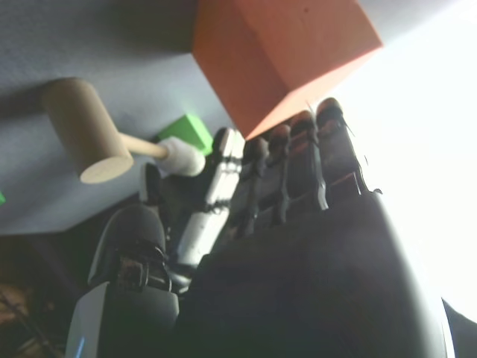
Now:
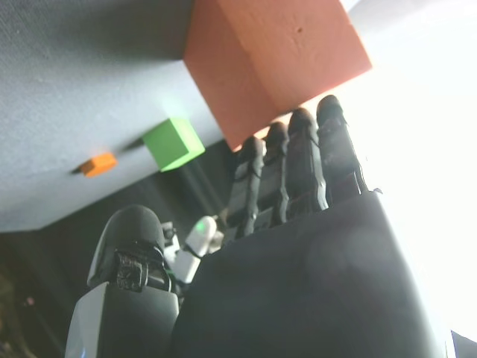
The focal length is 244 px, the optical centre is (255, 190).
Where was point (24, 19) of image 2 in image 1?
[42, 12]
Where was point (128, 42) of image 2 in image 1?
[139, 35]
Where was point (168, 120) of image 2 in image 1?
[184, 116]
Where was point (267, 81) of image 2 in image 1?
[275, 61]
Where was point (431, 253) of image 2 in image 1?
[457, 246]
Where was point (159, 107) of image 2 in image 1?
[174, 103]
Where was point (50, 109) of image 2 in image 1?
hidden
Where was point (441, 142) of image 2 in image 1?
[463, 129]
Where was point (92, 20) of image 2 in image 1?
[104, 12]
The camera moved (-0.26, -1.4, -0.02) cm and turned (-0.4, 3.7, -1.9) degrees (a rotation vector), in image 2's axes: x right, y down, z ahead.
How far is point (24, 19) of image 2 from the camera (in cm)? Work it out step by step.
Match in image 1: (42, 12)
Lens distortion: too large to triangulate
Depth ≈ 12.0 cm
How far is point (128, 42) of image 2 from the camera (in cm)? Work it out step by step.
Match in image 1: (139, 35)
Lens distortion: small
With the camera's turn undone = (139, 35) rotated by (0.4, -3.7, 1.9) degrees = (124, 23)
Shift in y = 23 - 42 = -19 px
Pixels from centre = 23 - 190 = -167 px
Depth = (focal length · move down - pixels from centre · move ahead) / shift = (244 · (-1.4) - (-167) · (-0.02)) / (-19) = (-341.6 - 3.34) / (-19) = -344.94 / (-19) = 18.2 cm
